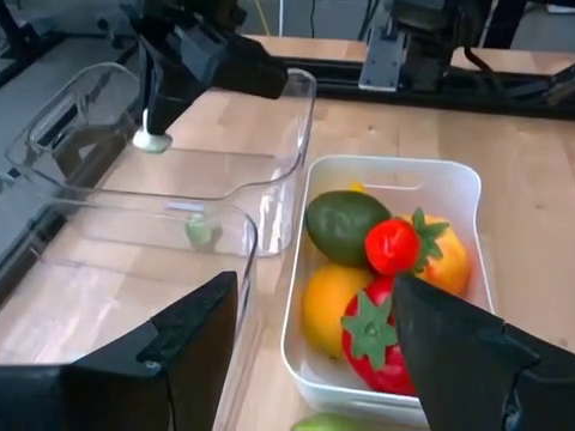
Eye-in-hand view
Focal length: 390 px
Depth of pixel (480, 214) from the viewer? Round it. Reply in plain English.
Close to 39 cm.
Depth reading at pixel (490, 114)? Round it. Reply in plain English.
The depth is 49 cm.
Tell me the distance between the camera and pixel (489, 181). Round it. Reply in plain English.
I'd say 42 cm.
In terms of depth, which comes first from the camera: pixel (149, 58) or pixel (508, 73)? Reply in plain English.
Pixel (149, 58), it seems.
Estimate how far from the lens pixel (428, 93) is. Round it. Reply in plain English.
I'd say 50 cm.
In this photo, does pixel (157, 206) lie less than 60 cm from the point the shot was taken from?
yep
